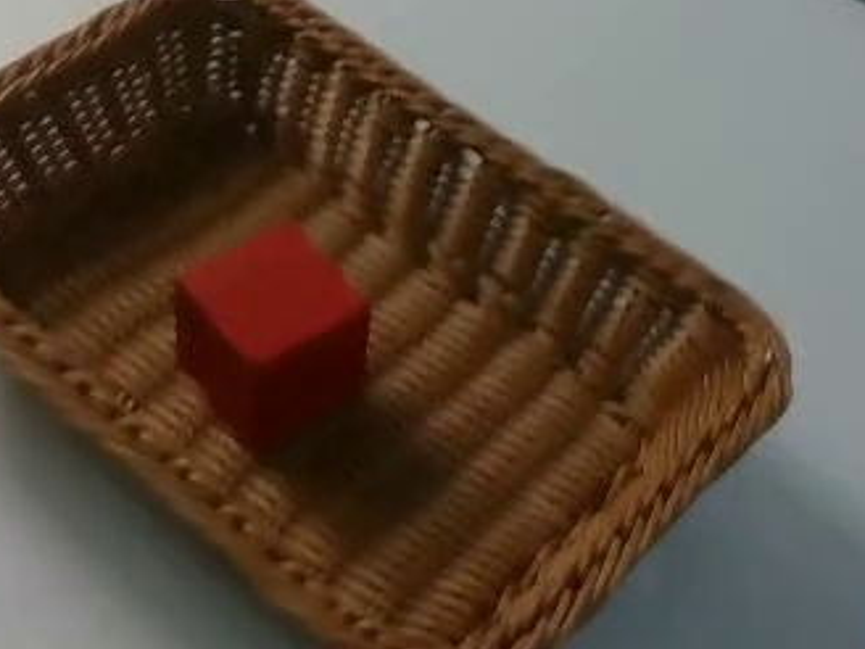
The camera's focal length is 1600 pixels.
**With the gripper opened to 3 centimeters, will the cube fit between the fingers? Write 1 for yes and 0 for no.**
0

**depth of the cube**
Approx. 53 centimeters

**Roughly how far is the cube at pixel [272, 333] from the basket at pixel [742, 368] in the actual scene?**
Approx. 15 centimeters

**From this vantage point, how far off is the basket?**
Approx. 52 centimeters

